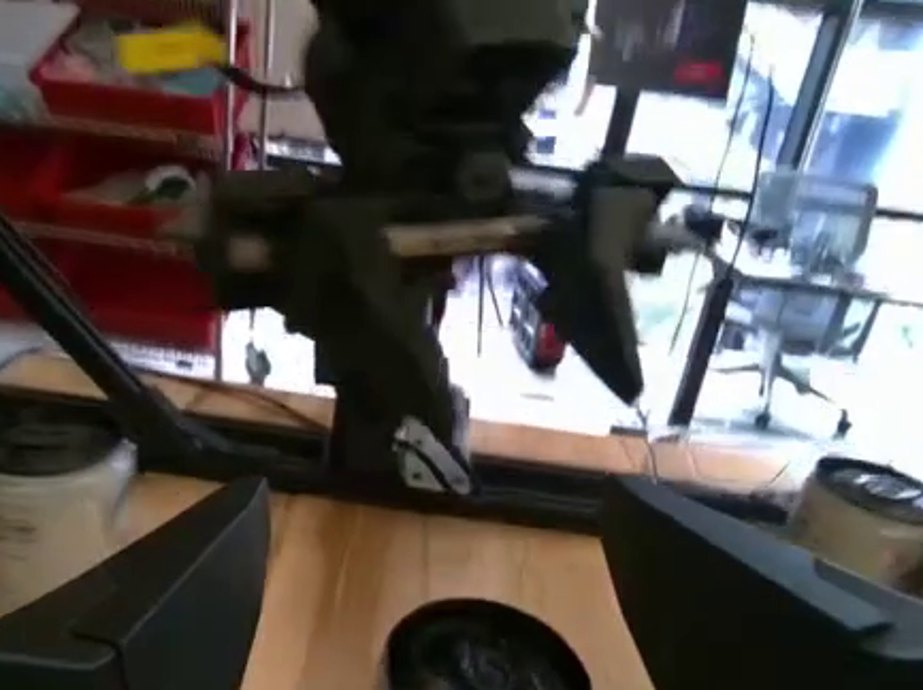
- State the distance between the gripper fingertips and the can at 875,520.
- My estimate: 0.253 metres.
